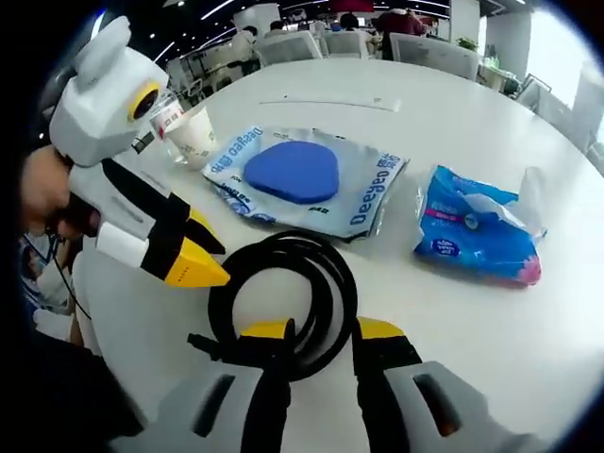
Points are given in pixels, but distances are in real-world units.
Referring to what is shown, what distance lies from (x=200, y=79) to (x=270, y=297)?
489.6cm

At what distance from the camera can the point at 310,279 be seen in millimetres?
146

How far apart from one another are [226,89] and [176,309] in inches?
33.71

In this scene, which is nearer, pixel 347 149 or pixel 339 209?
pixel 339 209

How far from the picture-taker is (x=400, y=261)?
0.475ft

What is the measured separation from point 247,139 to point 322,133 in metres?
0.10

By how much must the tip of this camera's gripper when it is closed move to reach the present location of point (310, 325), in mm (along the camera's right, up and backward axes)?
(-18, -11, -1)

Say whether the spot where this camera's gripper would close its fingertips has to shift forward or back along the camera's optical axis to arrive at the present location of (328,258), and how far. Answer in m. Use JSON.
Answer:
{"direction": "forward", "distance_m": 0.026}

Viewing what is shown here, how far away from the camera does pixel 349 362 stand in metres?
0.11

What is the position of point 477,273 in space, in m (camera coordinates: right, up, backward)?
(0.130, -0.036, -0.126)

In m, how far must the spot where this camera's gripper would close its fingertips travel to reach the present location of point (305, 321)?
0.02

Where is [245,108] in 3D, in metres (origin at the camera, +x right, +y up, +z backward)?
(-0.175, 0.288, -0.384)

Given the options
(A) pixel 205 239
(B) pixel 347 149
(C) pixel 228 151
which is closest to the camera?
(A) pixel 205 239

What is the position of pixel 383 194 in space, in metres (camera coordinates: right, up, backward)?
(0.054, 0.030, -0.162)

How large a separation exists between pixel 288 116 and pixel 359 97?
0.471 feet

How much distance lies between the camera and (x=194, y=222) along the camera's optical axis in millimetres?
142

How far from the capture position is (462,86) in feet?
1.28

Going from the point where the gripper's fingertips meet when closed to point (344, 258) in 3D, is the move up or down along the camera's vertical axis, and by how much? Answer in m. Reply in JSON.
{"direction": "up", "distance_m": 0.034}

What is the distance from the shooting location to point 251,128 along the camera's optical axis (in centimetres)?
25.4

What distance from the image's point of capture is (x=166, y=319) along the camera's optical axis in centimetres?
14.1

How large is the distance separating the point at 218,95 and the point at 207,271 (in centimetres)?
78.0

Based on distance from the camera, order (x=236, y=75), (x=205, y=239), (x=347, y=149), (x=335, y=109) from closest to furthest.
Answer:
(x=205, y=239) → (x=347, y=149) → (x=335, y=109) → (x=236, y=75)

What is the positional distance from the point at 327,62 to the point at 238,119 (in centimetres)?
54.8

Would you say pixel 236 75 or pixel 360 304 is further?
pixel 236 75

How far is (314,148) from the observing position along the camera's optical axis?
0.708 ft

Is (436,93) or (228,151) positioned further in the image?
(436,93)

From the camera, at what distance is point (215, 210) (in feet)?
0.67
